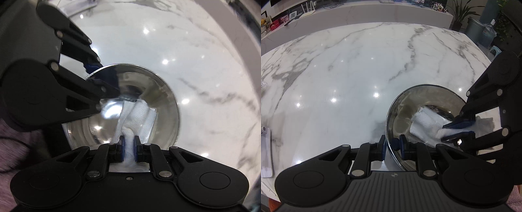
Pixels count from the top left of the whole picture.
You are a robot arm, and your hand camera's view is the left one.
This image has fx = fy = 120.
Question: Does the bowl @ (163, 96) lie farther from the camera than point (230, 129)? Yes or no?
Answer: no

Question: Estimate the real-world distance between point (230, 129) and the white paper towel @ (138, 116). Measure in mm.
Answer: 243mm

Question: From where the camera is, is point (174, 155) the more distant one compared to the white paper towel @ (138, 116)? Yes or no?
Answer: no

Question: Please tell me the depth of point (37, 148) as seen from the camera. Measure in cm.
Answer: 16.2cm

